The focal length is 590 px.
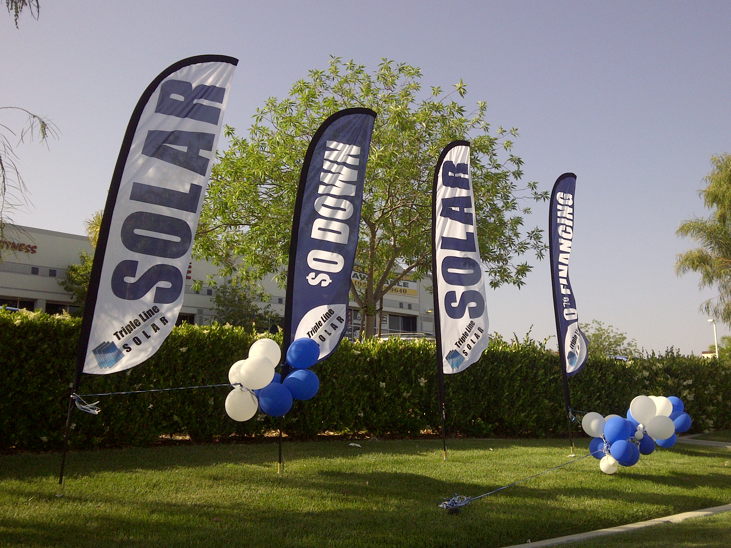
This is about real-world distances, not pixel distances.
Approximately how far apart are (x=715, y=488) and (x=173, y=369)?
27.7 feet

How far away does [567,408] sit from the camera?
10828 millimetres

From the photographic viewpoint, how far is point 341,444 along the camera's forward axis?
1060 cm

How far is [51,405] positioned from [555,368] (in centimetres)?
1035

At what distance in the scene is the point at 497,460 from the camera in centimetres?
971

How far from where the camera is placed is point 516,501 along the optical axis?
279 inches

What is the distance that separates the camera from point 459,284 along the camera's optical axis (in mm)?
9914

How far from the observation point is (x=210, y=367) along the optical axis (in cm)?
1004

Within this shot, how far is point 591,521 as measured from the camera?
6.56 m

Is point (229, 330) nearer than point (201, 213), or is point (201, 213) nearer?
point (229, 330)

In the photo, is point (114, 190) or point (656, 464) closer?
point (114, 190)

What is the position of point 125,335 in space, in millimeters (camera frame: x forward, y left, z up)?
(6454, 2592, -665)

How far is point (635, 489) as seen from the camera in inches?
322

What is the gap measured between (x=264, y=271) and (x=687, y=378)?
41.4ft

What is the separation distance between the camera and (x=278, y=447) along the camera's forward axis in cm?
943

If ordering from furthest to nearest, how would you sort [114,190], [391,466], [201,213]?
[201,213], [391,466], [114,190]

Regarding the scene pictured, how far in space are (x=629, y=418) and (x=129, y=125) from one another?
792 cm

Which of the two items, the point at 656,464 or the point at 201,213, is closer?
the point at 656,464

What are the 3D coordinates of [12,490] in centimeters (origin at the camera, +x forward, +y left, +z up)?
(623, 365, -224)

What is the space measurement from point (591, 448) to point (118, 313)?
7007 millimetres

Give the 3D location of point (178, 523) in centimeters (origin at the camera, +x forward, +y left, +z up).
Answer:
(545, 171, -227)

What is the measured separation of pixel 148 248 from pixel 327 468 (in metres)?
3.85

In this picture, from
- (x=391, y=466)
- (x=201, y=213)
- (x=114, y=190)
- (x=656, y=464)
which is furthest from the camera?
(x=201, y=213)
